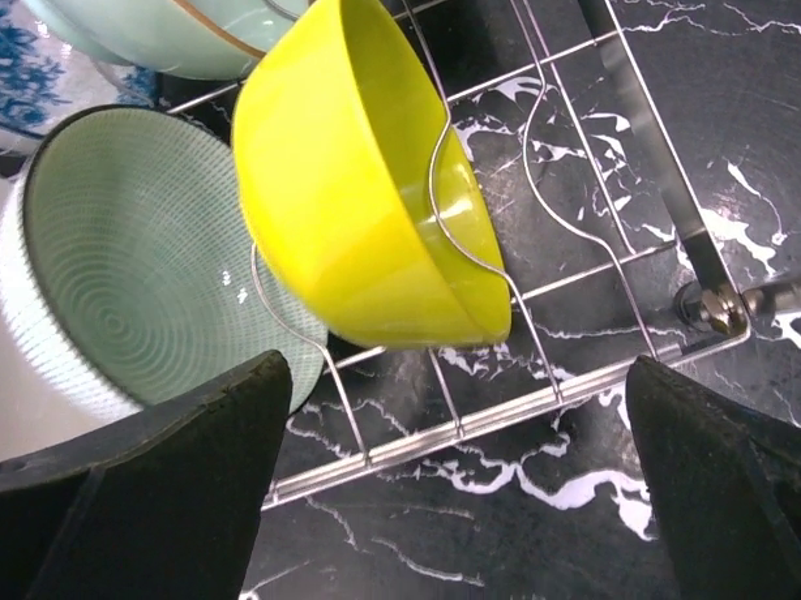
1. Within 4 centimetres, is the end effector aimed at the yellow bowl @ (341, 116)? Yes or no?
no
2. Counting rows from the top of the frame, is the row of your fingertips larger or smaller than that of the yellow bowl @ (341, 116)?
larger
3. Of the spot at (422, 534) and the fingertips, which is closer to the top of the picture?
the fingertips
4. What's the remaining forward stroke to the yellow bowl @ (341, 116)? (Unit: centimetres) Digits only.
2.9
